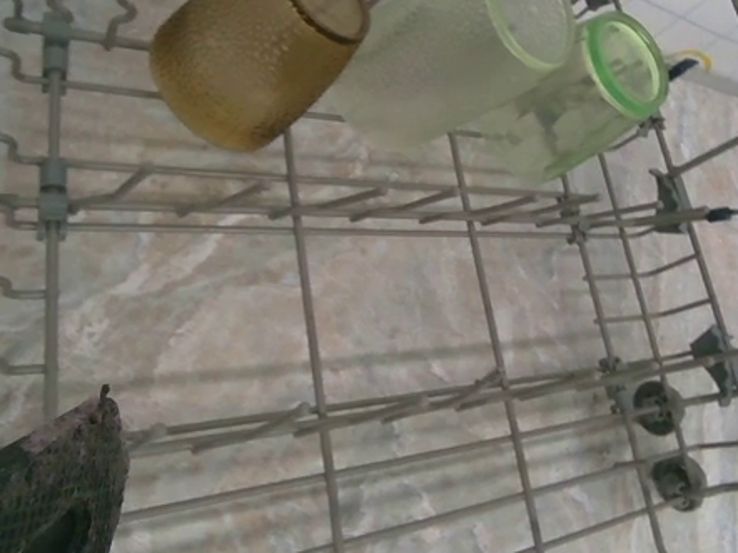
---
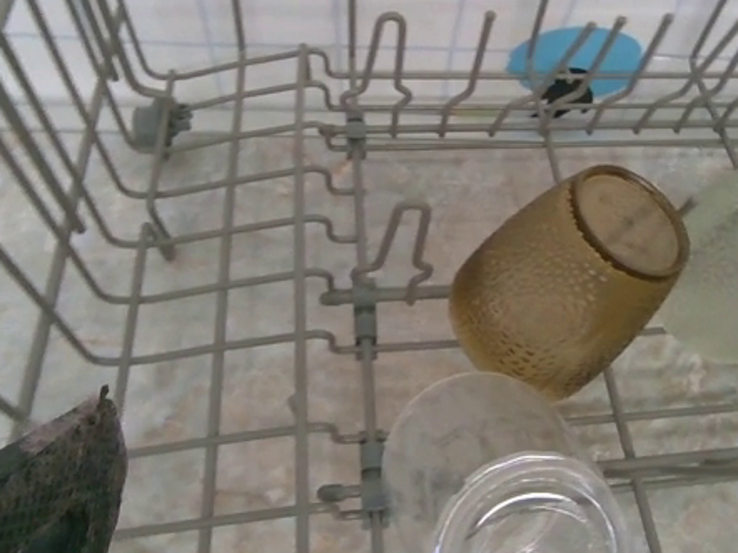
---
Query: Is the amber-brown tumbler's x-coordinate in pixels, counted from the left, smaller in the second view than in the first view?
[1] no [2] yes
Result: [1]
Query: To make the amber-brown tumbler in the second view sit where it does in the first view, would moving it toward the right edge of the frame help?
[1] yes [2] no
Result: [2]
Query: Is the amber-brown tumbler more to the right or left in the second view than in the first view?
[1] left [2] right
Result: [2]
